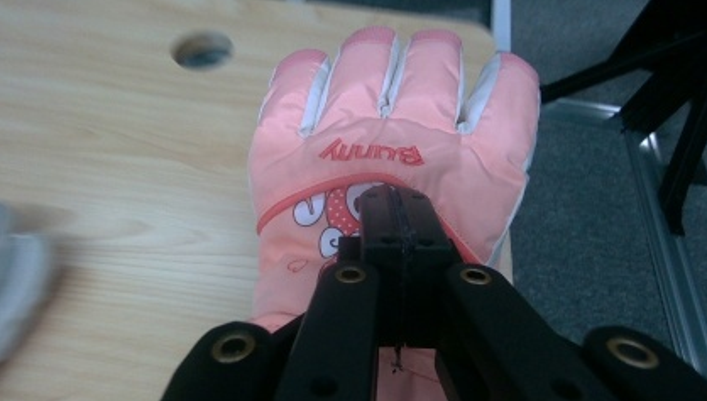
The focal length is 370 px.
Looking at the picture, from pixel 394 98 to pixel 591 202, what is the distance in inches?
39.49

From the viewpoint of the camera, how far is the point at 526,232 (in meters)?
0.91

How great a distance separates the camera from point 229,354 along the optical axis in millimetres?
57

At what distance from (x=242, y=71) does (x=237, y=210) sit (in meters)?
0.13

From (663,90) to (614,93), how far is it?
188mm

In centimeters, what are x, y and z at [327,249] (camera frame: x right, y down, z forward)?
(-0.9, 1.6, 12.1)

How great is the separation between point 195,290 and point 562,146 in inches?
43.42

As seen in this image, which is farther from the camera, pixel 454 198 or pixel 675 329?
pixel 675 329

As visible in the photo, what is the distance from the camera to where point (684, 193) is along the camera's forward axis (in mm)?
907

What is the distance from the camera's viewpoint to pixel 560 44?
4.178ft

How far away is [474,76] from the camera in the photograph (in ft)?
1.01

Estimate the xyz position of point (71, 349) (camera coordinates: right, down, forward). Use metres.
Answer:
(-0.147, 0.078, 0.191)

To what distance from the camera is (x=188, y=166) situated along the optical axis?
9.89 inches

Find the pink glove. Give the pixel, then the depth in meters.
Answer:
(394, 158), 0.135 meters

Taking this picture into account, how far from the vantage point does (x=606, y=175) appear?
1.00m

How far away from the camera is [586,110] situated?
1.12 metres

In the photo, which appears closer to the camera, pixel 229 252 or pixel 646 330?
pixel 229 252

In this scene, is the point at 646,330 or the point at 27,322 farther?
the point at 646,330
